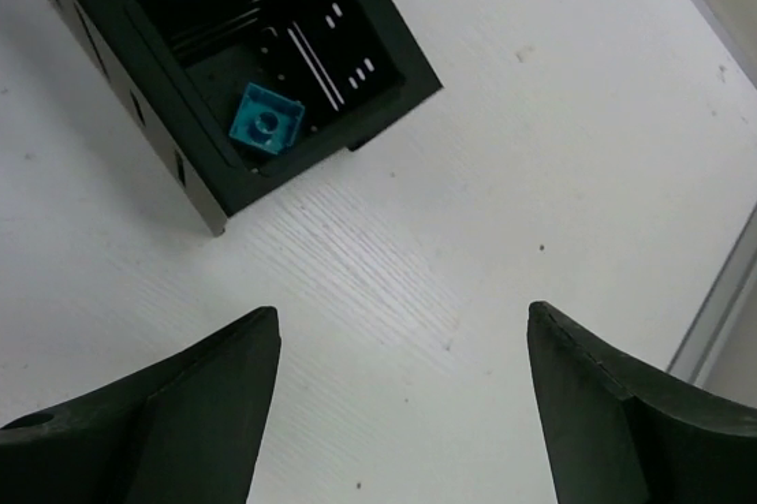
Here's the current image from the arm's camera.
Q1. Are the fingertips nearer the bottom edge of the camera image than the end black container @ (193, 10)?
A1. Yes.

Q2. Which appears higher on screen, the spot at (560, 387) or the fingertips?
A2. The fingertips are higher in the frame.

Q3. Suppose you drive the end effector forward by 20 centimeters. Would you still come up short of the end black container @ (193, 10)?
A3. no

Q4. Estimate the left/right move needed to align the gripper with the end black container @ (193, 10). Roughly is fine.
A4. From here, 9 centimeters left.

